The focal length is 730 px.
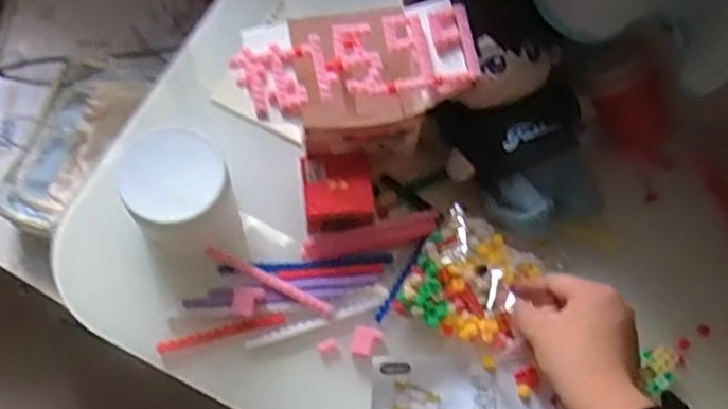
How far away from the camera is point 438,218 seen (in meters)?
0.58

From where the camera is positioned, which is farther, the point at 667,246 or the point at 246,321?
the point at 667,246

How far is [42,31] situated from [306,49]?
432 millimetres

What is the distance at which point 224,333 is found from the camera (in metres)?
0.55

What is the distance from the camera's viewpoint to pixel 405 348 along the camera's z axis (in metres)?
0.55

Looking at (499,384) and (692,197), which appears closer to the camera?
(499,384)

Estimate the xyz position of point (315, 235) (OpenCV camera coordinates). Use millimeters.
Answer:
(-38, 24, 567)

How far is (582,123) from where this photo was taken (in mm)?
591

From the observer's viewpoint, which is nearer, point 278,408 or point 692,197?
point 278,408

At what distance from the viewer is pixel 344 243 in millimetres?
574

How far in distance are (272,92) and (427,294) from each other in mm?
187

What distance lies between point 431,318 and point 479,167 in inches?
4.98

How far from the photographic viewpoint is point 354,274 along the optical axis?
57.2 centimetres

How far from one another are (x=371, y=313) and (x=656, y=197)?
0.26m

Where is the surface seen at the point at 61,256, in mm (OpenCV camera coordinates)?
(-234, 41, 564)

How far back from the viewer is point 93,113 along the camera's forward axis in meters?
0.75

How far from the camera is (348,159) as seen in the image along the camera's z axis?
0.57 metres

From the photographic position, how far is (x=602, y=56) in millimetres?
581

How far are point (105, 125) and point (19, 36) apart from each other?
168 millimetres

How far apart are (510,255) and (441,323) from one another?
7.5 centimetres

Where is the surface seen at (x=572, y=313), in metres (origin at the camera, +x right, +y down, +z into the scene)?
(0.141, 0.074, 0.492)
